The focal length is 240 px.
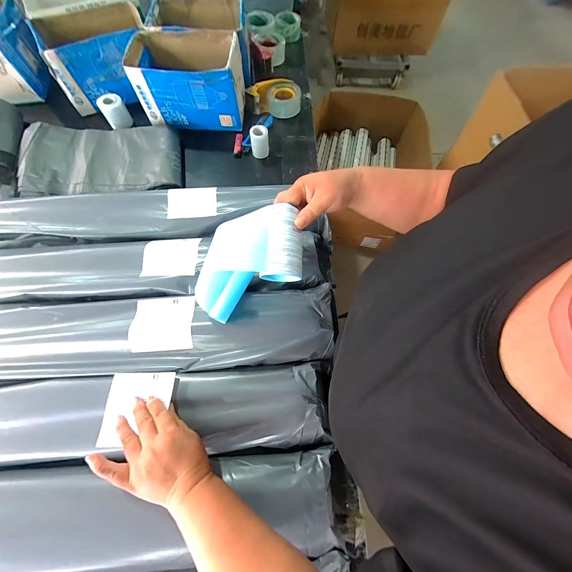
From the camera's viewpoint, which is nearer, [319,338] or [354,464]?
[354,464]

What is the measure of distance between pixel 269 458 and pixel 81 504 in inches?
10.65

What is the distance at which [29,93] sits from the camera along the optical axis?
0.776 meters

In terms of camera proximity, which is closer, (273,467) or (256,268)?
(256,268)

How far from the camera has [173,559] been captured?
13.11 inches

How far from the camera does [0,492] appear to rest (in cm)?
34.1

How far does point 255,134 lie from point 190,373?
61.7cm

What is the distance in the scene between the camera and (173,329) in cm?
42.2

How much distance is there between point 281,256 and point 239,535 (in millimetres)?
319

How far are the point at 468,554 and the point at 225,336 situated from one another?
35.4 centimetres

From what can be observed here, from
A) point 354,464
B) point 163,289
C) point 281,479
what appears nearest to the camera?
point 354,464

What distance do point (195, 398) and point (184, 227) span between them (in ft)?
1.096

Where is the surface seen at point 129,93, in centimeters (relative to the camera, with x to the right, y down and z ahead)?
(-49.4, -60.9, 77.0)

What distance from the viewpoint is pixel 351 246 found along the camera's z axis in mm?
1554

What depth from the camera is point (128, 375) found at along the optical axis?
385mm

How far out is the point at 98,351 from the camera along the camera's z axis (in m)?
0.400

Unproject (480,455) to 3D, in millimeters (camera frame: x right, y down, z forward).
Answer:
(109, 95, 136)

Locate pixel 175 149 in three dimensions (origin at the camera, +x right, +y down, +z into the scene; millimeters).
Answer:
(-308, -383, 682)

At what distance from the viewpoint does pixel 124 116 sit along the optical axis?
735mm

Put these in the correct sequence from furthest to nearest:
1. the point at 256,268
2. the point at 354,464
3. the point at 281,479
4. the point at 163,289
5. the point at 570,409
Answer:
the point at 163,289
the point at 281,479
the point at 256,268
the point at 354,464
the point at 570,409

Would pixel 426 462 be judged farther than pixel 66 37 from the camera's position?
No

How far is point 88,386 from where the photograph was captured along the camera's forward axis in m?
0.387

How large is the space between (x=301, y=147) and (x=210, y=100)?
0.281 metres
